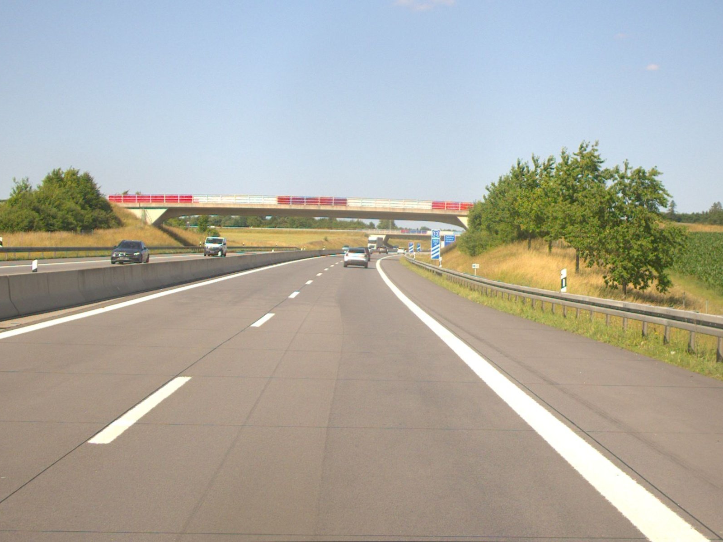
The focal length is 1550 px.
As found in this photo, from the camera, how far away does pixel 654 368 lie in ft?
68.8

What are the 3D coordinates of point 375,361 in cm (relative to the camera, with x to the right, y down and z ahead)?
(19, 119, 2064)

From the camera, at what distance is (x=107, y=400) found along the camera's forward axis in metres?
14.9

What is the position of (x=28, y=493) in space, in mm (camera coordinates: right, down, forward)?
(-2041, 1354, 9504)

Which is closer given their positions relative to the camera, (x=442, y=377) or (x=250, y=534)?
(x=250, y=534)

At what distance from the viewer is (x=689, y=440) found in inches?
500

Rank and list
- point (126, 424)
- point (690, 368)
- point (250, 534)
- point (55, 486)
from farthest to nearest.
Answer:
1. point (690, 368)
2. point (126, 424)
3. point (55, 486)
4. point (250, 534)

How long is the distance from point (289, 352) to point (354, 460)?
36.4ft

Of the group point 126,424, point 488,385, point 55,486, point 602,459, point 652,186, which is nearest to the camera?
point 55,486

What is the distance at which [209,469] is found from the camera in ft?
34.6

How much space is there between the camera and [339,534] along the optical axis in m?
8.27

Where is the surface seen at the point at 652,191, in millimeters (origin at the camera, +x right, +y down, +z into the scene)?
(14375, -3893, 76406)

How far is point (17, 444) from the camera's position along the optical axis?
11653mm

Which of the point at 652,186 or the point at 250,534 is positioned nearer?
the point at 250,534

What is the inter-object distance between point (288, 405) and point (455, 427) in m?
2.22

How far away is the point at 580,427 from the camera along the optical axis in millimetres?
13497

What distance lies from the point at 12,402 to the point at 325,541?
7.22 m

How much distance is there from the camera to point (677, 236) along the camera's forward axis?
75.4 meters

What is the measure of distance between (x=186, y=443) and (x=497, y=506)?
3.48m

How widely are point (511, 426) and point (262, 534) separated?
5.69 metres

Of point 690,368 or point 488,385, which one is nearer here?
point 488,385

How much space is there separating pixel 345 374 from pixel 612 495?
9.13 metres

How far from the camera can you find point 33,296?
31.4 meters
